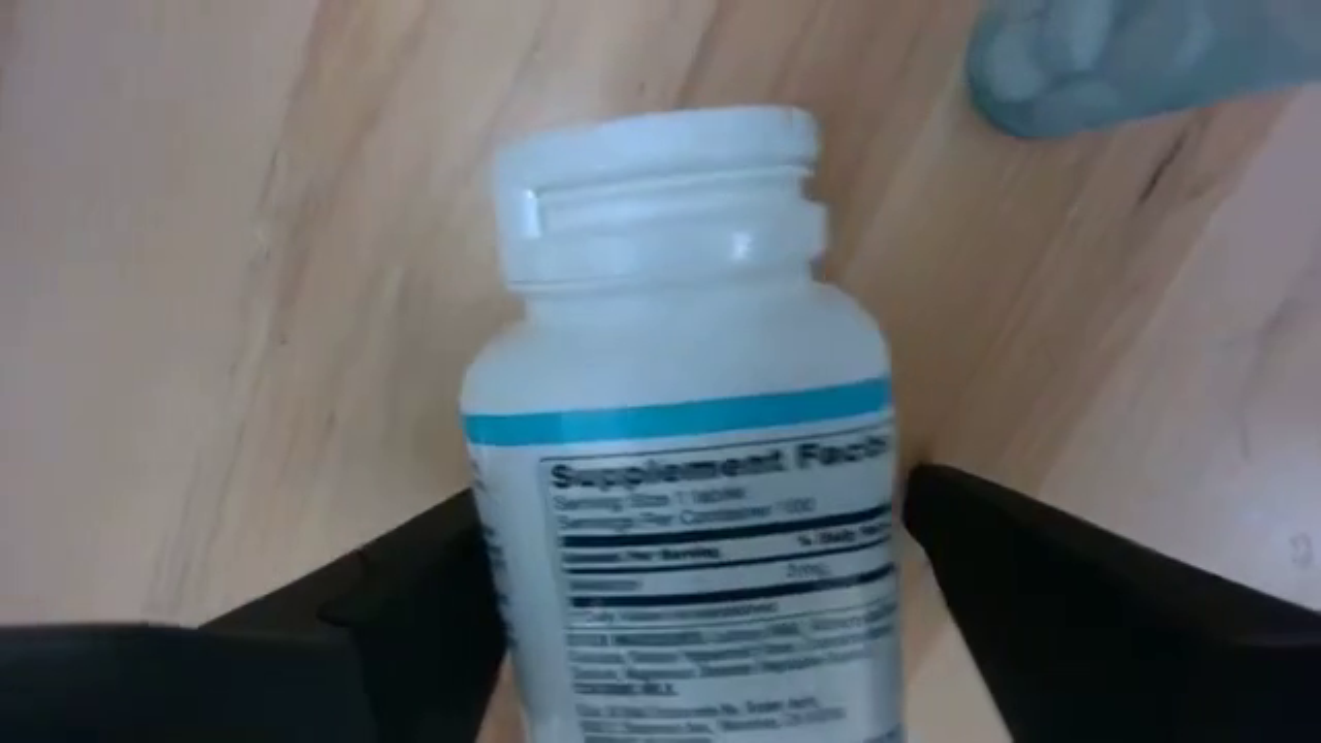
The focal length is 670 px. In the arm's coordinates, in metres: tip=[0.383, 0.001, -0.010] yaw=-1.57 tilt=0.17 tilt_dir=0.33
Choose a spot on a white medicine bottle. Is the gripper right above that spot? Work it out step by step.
White medicine bottle: pixel (682, 475)
Going straight down, the gripper lands at: (728, 495)
Gap right in the picture ≈ -0.006 m
Gap up in the picture ≈ 0.016 m
Picture right, in the arm's axes = (cos(yaw), sin(yaw)) = (cos(-1.57), sin(-1.57)) = (0.001, -1.000)
Picture up, in the arm's axes = (-sin(yaw), cos(yaw)) = (1.000, 0.001)
Move = gap right · picture right + gap up · picture up = -0.006 · (0.001, -1.000) + 0.016 · (1.000, 0.001) = (0.016, 0.006) m
New position = tip + move = (0.383, 0.001) + (0.016, 0.006) = (0.399, 0.007) m
Length of the move = √(0.016² + 0.006²) = 0.017 m
Lined up (within 0.02 m)? 0.017 < 0.02, so yes
